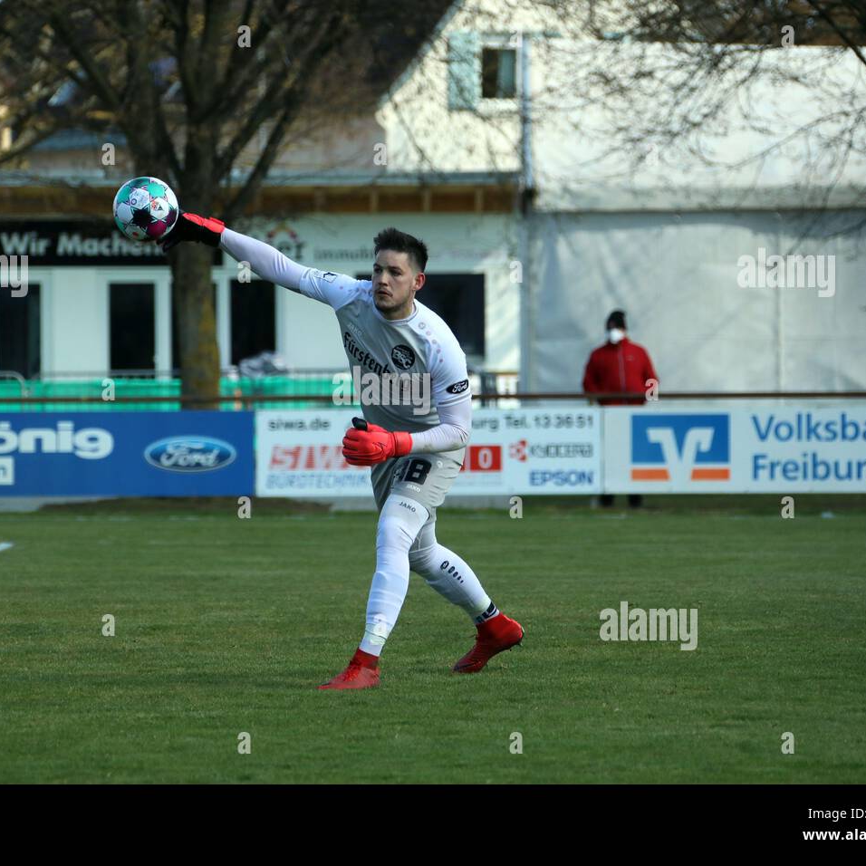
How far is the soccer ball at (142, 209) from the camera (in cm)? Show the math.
Endpoints: (112, 209), (180, 209)
True size ≈ 31.8 cm
Apparent size = 180 - 112 = 68 px
Focal length ≈ 1720 px
Depth = focal length * true size / apparent size = 1720 * 31.8 / 68 = 804.4 cm
